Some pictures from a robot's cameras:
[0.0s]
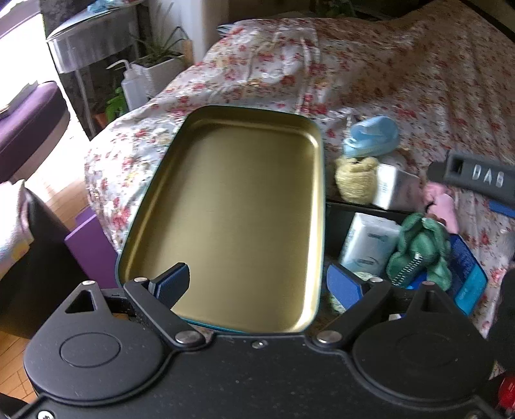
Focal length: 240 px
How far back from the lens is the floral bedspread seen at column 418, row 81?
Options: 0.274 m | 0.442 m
0.442 m
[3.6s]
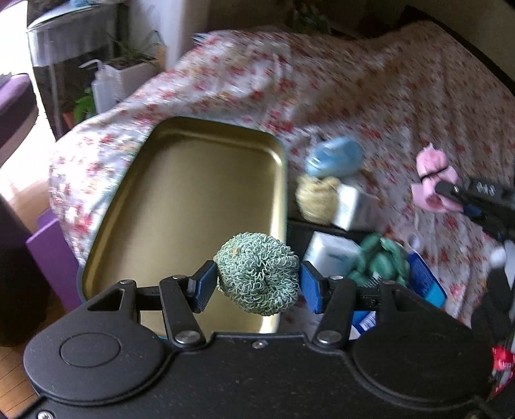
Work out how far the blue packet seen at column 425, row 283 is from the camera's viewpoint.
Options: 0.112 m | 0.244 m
0.244 m
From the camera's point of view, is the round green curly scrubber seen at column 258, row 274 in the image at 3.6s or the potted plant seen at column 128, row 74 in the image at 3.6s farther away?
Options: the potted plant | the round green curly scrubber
the potted plant
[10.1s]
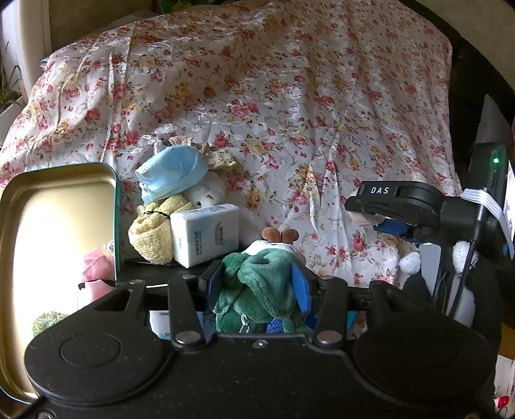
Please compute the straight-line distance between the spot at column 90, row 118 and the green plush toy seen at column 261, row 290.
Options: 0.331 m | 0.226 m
0.331 m
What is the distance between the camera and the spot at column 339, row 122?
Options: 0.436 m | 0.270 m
0.436 m
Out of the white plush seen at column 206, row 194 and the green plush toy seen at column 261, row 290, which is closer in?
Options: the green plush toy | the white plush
the green plush toy
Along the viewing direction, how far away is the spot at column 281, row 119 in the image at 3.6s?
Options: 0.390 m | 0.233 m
0.390 m
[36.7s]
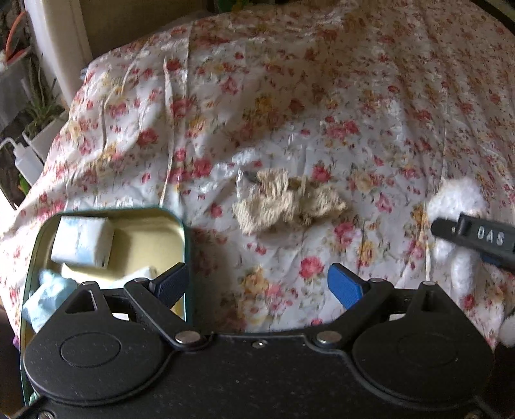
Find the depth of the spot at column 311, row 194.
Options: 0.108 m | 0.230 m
0.230 m
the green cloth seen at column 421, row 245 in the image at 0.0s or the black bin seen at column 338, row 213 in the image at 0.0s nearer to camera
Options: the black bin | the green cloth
the green cloth
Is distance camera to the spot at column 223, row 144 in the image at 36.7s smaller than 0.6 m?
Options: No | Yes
Yes
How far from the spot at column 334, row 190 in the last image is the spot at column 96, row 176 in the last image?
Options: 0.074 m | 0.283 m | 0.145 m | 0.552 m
0.283 m
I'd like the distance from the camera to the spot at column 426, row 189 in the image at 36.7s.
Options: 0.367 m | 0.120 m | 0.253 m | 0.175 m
0.253 m
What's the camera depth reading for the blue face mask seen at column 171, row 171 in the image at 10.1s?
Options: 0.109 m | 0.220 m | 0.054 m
0.220 m
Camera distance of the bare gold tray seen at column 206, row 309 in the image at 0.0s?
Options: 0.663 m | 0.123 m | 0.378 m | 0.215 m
0.215 m
